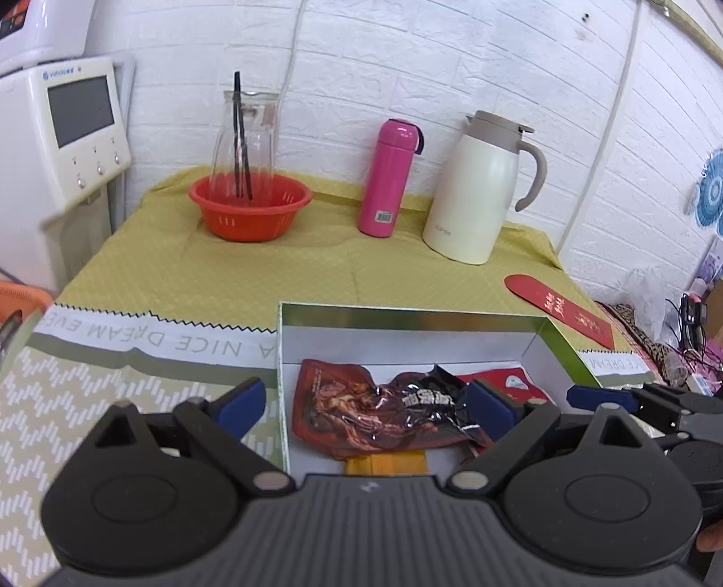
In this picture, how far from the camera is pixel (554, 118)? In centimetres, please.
53.5 centimetres
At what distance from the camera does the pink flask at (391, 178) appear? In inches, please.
20.3 inches
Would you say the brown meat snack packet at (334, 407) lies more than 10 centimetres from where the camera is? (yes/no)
Yes
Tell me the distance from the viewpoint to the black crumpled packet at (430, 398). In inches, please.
10.0 inches
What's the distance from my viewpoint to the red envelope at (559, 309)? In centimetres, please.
50.0 centimetres
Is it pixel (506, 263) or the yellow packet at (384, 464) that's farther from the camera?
Pixel (506, 263)
